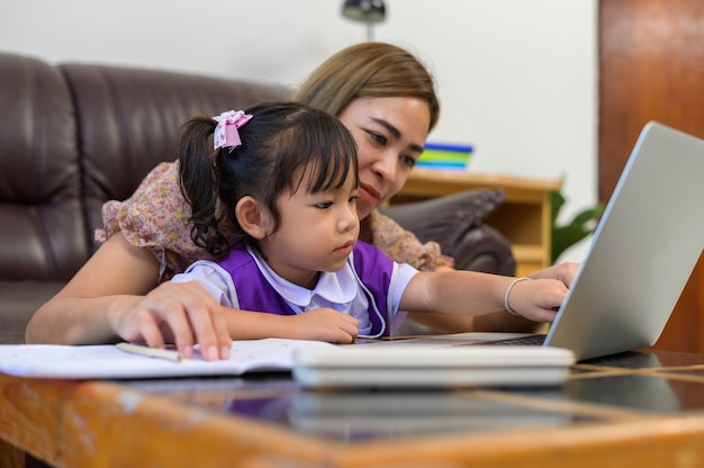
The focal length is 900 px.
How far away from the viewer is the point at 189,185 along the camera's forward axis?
3.95ft

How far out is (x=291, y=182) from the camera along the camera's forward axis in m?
1.16

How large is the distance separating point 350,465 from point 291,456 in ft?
0.11

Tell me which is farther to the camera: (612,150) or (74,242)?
(612,150)

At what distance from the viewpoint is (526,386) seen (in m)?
0.61

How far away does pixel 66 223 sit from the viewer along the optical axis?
2.21 meters

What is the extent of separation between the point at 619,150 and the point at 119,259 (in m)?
3.25

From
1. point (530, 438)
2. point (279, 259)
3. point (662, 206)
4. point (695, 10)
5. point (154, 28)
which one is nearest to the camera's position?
point (530, 438)

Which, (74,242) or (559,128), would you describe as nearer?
(74,242)

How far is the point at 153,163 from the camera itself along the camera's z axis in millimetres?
2318

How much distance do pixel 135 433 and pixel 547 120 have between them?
3632mm

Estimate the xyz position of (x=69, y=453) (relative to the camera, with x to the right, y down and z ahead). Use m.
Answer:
(-0.18, 0.14, 0.57)

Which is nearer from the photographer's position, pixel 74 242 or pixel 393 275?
pixel 393 275

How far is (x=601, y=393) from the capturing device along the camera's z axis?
1.97ft

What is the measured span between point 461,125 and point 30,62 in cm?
188

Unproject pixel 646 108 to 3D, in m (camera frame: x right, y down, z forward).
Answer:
(1.31, -0.56, 3.98)

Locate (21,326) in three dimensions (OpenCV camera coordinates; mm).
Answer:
(-632, 178, 1717)

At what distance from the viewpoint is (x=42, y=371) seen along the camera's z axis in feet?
1.97

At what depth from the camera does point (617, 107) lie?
406 centimetres

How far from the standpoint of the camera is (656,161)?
29.7 inches

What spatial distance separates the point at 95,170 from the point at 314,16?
1.34 metres

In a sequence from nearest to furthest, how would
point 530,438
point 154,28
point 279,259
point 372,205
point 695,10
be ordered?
point 530,438
point 279,259
point 372,205
point 154,28
point 695,10

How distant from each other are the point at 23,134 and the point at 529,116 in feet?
7.60
